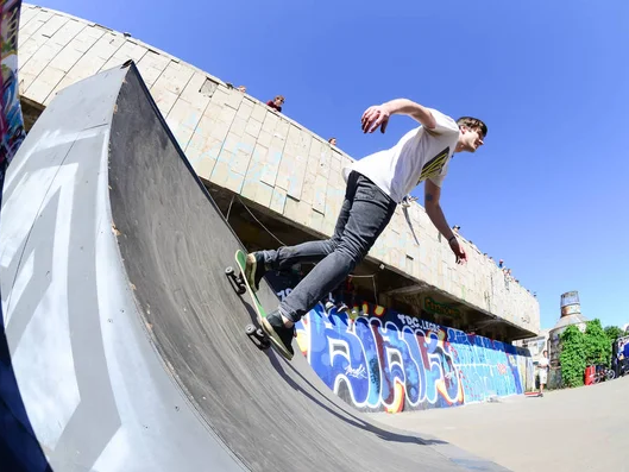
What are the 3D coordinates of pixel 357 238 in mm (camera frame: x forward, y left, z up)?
(2085, -239, -13)

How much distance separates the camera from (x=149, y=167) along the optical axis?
5.54ft

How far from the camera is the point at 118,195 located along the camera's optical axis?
1181 mm

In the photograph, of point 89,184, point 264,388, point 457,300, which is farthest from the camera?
point 457,300

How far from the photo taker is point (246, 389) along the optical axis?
1.25 meters

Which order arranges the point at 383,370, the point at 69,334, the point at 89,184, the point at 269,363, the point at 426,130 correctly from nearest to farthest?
1. the point at 69,334
2. the point at 89,184
3. the point at 269,363
4. the point at 426,130
5. the point at 383,370

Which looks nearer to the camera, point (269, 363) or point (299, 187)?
point (269, 363)

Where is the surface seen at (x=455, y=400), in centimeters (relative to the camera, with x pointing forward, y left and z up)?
(1349, -514, -595)

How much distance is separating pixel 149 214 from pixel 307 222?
22.8ft

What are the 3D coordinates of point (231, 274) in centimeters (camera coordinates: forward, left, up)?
(224, 48, -22)

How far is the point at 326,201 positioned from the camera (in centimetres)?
902

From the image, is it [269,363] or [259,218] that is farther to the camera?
[259,218]

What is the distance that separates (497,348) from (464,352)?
4.79 metres

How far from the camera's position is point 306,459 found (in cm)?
108

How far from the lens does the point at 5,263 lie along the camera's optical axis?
113 centimetres

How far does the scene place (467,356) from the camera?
15.4 metres

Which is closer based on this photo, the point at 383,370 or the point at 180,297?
the point at 180,297

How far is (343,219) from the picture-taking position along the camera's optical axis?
2387 millimetres

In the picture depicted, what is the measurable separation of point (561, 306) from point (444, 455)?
47579mm

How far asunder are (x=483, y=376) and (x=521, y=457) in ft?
52.6

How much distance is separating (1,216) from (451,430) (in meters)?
4.15

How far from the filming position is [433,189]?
2815 mm

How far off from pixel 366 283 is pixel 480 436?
8147 millimetres
